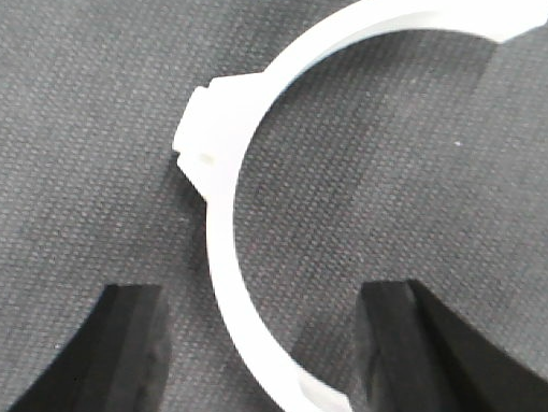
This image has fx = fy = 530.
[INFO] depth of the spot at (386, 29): 14.1 centimetres.
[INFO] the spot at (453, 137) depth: 15.7 centimetres.
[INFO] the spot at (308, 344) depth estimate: 16.1 centimetres.
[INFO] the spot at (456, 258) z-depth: 16.0 centimetres.
